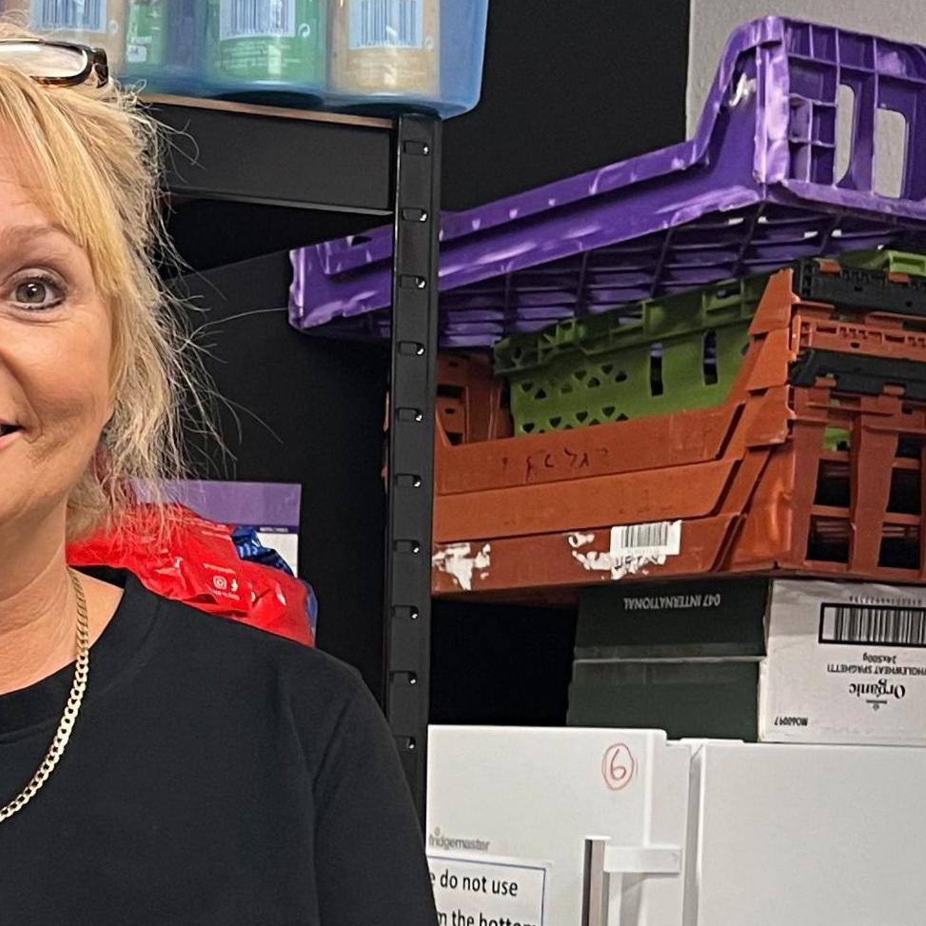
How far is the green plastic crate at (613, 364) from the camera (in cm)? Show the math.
Opposite edges: (494, 370), (758, 307)
Actual span ≈ 30.5 cm
Span in the image = √((758 - 494)² + (370 - 307)²) = 271 px
Focal length ≈ 2140 px
Distance = focal length · actual span / span in the image = 2140 · 30.5 / 271 = 240.8 cm
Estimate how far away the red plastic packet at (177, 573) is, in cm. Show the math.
Opposite edges: (67, 548), (315, 636)
Actual span ≈ 20.0 cm
Span in the image = √((315 - 67)² + (636 - 548)²) = 263 px
Distance = focal length · actual span / span in the image = 2140 · 20.0 / 263 = 162.7 cm
